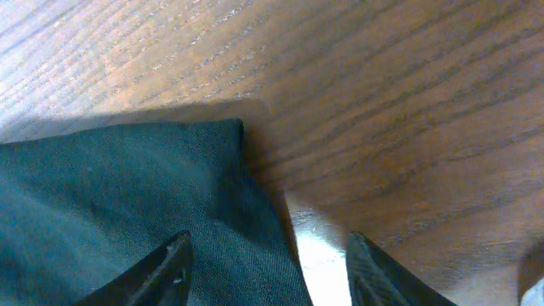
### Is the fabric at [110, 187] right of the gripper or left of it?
left

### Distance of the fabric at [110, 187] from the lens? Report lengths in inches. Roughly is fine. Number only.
5

